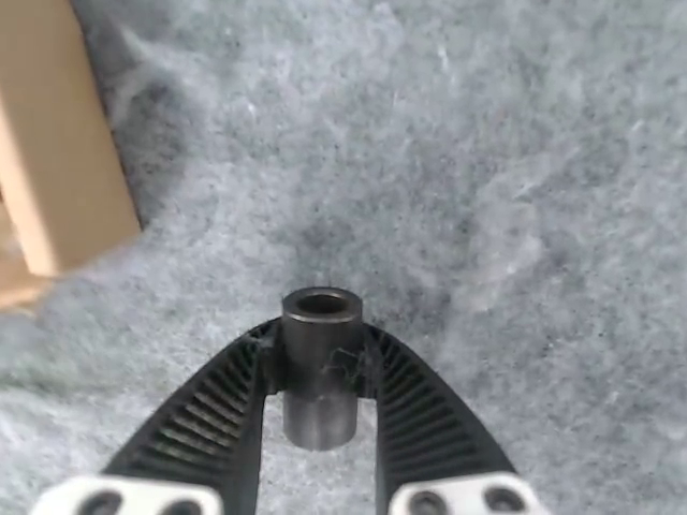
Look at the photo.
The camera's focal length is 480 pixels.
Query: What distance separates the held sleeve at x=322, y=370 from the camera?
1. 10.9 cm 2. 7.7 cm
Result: 1
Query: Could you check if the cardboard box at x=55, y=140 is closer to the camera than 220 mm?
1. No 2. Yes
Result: 2
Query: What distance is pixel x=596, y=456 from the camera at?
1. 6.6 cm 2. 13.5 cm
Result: 2
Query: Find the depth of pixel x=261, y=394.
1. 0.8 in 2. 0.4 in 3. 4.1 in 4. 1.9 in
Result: 3
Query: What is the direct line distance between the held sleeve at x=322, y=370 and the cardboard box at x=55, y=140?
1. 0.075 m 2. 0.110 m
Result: 1
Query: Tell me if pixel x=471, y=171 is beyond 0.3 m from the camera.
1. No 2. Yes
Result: 1
